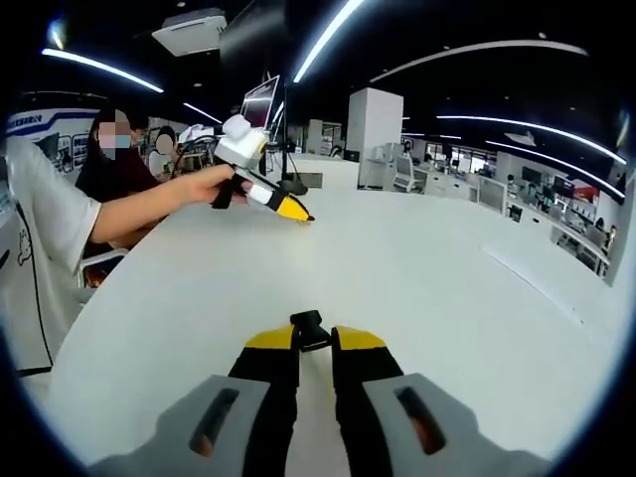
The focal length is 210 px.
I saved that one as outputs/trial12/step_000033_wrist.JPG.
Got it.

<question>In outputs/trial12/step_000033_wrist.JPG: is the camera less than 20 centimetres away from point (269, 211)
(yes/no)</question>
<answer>no</answer>
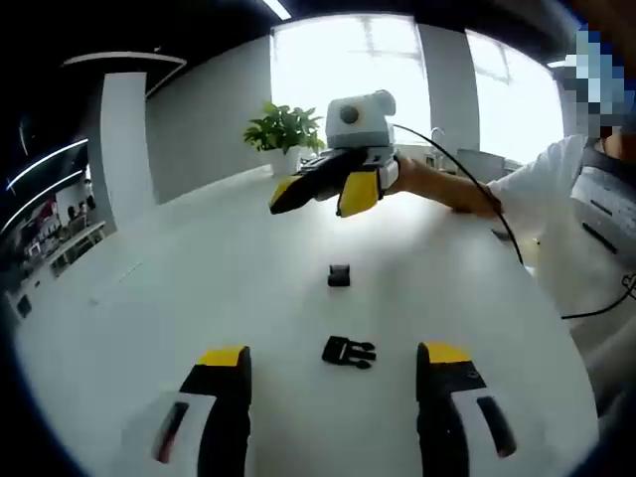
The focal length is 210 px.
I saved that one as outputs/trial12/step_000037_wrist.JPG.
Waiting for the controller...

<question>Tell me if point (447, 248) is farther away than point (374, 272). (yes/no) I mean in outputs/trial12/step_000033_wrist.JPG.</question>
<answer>yes</answer>
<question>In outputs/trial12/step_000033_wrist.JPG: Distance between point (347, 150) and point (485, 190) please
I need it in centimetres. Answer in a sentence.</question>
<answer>Point (347, 150) and point (485, 190) sit about 375.5 centimetres from each other.</answer>
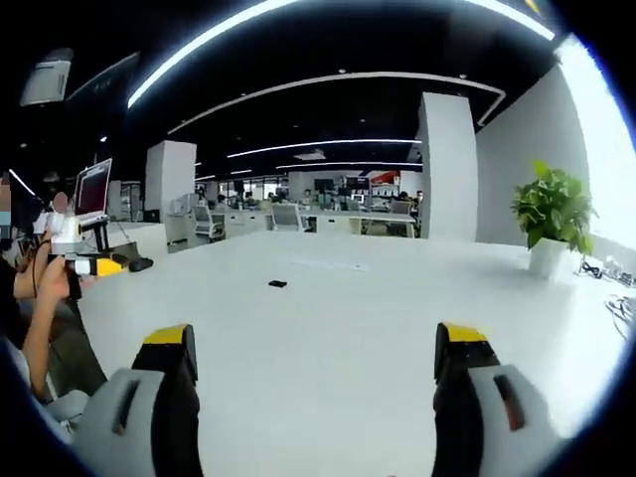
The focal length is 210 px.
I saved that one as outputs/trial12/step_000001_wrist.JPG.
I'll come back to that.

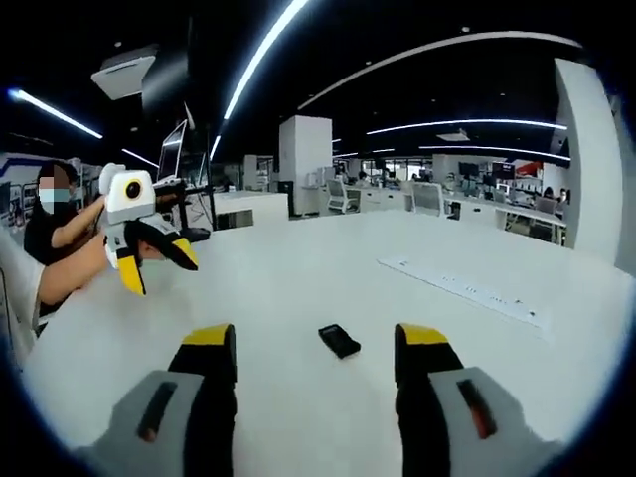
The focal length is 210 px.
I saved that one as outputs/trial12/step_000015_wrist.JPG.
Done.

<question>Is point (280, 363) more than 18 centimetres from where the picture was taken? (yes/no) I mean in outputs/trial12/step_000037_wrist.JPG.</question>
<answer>no</answer>
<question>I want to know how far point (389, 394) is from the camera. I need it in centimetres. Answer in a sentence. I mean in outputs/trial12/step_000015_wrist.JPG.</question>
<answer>The scene depth at point (389, 394) is 10.6 centimetres.</answer>
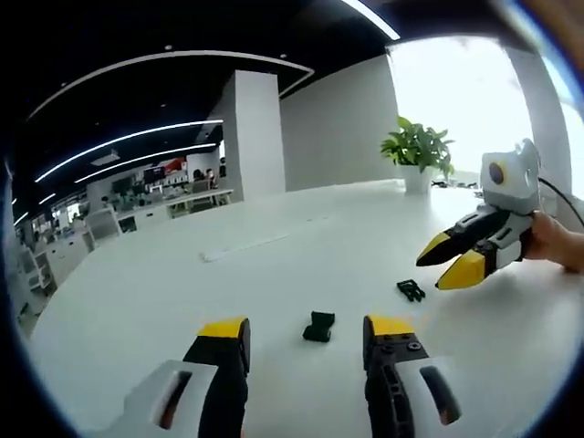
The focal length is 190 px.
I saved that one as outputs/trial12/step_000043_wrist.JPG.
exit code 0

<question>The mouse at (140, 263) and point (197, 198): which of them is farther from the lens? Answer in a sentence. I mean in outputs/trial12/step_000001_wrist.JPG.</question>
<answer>Of the mouse at (140, 263) and point (197, 198), the one farther from the camera is point (197, 198).</answer>
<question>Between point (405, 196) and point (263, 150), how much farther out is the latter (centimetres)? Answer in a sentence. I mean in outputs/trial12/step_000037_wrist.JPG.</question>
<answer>Point (263, 150) is more remote from the camera than point (405, 196) by 39.1 centimetres.</answer>
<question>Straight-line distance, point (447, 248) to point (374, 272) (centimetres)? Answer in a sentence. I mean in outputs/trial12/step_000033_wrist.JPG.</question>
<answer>As the crow flies, point (447, 248) to point (374, 272) is 16.5 centimetres.</answer>
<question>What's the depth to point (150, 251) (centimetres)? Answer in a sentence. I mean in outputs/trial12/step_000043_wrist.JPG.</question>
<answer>The z-distance from the camera to point (150, 251) is 34.3 centimetres.</answer>
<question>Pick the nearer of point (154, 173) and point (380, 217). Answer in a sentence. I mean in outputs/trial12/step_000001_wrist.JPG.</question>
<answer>Out of point (154, 173) and point (380, 217), closest to the camera is point (380, 217).</answer>
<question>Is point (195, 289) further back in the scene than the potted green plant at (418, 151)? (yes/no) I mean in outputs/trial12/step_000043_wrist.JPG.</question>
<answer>no</answer>
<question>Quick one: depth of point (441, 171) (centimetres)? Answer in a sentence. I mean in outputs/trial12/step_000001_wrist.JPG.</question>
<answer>The camera's distance to point (441, 171) comes out to 226.1 centimetres.</answer>
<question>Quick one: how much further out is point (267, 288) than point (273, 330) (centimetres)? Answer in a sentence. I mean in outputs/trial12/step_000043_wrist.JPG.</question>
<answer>How much farther point (267, 288) is than point (273, 330) from the camera: 6.1 centimetres.</answer>
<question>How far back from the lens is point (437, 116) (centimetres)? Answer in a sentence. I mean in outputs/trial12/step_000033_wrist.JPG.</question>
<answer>In camera coordinates, point (437, 116) has a depth of 438.2 centimetres.</answer>
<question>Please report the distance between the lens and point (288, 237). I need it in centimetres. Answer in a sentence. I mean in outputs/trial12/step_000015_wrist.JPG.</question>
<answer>The z-distance from the camera to point (288, 237) is 51.0 centimetres.</answer>
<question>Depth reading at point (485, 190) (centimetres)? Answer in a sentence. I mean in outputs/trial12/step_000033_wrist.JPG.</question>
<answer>Seen from the camera, point (485, 190) lies at a depth of 170.9 centimetres.</answer>
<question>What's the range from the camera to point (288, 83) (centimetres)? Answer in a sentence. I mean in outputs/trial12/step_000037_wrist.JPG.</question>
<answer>The range from the camera to point (288, 83) is 179.6 centimetres.</answer>
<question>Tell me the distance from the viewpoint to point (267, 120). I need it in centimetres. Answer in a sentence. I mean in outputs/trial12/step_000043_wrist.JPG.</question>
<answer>Point (267, 120) lies at roughly 254.7 centimetres from the camera.</answer>
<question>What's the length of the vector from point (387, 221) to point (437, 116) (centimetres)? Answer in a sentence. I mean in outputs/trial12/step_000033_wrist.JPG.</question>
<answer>The segment joining point (387, 221) and point (437, 116) has a length of 612.0 centimetres.</answer>
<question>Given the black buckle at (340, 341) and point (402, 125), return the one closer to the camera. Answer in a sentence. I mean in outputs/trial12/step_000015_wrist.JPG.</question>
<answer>Between the black buckle at (340, 341) and point (402, 125), the one closer to the camera is the black buckle at (340, 341).</answer>
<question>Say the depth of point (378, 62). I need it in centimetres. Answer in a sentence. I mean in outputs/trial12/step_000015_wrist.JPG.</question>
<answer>Point (378, 62) lies at roughly 208.1 centimetres from the camera.</answer>
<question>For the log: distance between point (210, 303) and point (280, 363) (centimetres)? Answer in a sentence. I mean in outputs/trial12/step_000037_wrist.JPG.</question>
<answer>A string stretched from point (210, 303) to point (280, 363) would measure 10.2 centimetres.</answer>
